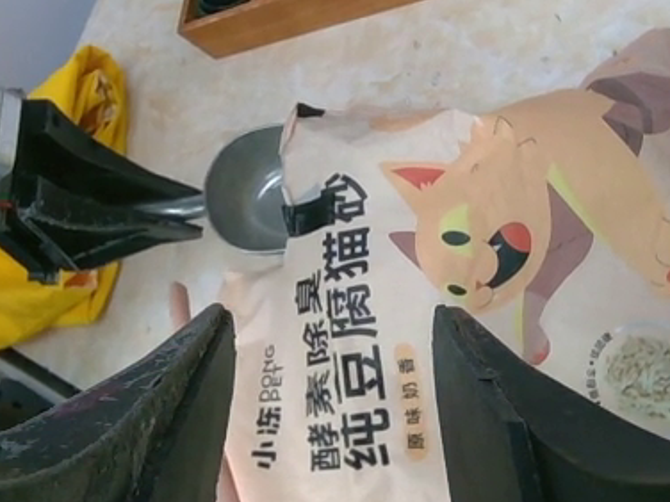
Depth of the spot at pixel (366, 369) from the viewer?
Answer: 34.8 cm.
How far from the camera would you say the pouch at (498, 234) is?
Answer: 32.8 cm.
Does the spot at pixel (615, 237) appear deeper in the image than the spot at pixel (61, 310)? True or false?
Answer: False.
